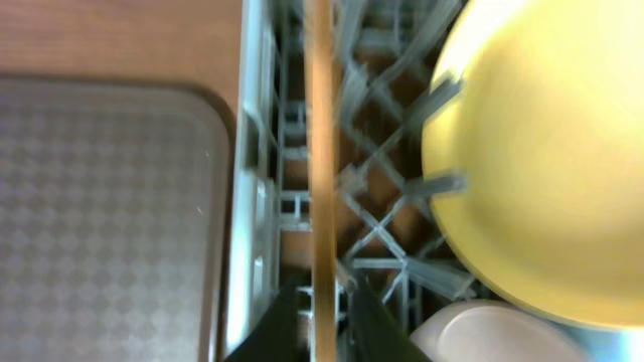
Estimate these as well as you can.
Prompt: Tool tip moves 3.9 centimetres along its heading. Still short of the dishwasher rack at (252, 201) afterwards?
Response: Yes

Prompt: Tool tip moves 20 centimetres along its heading. Still short of the yellow plate at (544, 160) afterwards?
Response: No

Prompt: Please report the left/right offset of the dishwasher rack at (252, 201) from the gripper. In centimeters, please.
Response: left by 3.2

Prompt: Left/right offset of the yellow plate at (544, 160) with respect to the end effector? In centimeters, please.
Response: right by 12.2

